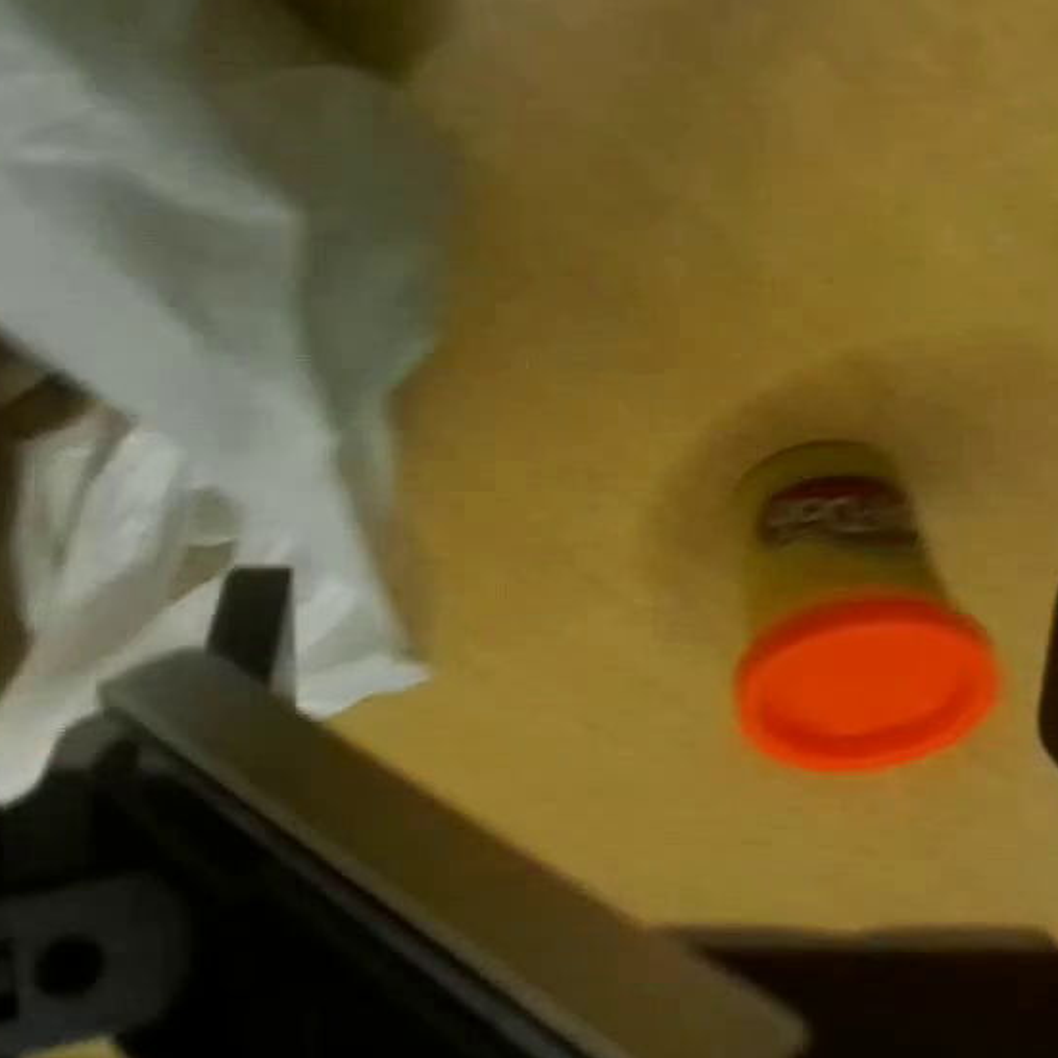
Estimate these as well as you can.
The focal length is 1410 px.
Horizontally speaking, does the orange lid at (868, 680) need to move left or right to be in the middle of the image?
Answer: left
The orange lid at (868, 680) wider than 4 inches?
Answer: no
